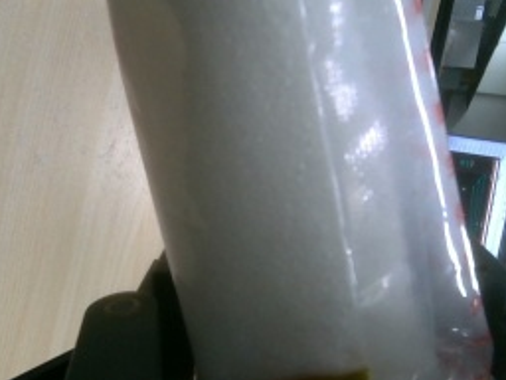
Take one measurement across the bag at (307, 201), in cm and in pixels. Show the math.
True span ≈ 5.2 cm
Edges: (162, 230), (453, 173)
Apparent span = √((453 − 162)² + (230 − 173)²) = 297 px
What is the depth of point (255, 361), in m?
0.072
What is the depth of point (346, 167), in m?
0.069
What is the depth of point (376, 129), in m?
0.071
